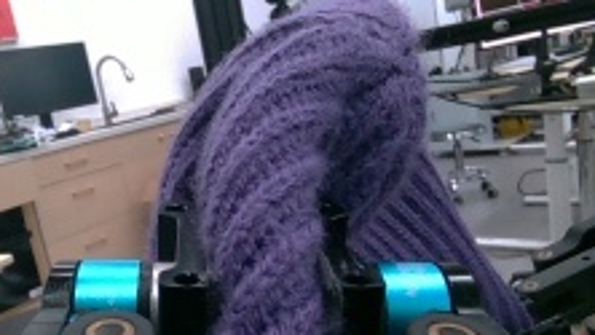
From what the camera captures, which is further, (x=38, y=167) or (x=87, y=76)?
(x=87, y=76)

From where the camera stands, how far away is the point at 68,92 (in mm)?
3245

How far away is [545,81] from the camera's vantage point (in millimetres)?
1990

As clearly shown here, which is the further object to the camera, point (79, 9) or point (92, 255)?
point (79, 9)

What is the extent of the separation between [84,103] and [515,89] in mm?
2292

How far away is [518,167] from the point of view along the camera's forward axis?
13.824 ft

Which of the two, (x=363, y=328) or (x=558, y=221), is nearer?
(x=363, y=328)

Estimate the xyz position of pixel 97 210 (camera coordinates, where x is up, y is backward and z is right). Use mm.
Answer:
(-219, -2911, -1040)

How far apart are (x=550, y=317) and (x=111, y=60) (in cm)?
381.3

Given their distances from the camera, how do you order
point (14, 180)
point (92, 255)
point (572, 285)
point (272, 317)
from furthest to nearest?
point (92, 255), point (14, 180), point (572, 285), point (272, 317)

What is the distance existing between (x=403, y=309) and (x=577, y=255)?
0.181m

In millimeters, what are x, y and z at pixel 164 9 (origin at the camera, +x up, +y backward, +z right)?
(1120, -4121, -945)

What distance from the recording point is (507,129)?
489.2cm

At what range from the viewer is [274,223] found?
0.266 ft

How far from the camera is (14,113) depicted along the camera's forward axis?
2.969 metres

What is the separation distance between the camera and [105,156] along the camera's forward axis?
3.009m

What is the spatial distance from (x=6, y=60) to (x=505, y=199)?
2.898 meters

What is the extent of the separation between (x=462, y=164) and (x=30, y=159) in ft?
9.394

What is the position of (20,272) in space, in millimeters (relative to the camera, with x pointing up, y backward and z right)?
(-494, -2576, -1321)

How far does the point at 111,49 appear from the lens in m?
3.710

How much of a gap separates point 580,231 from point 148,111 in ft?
12.507

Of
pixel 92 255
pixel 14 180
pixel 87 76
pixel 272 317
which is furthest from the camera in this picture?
pixel 87 76

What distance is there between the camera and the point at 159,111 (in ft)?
12.542
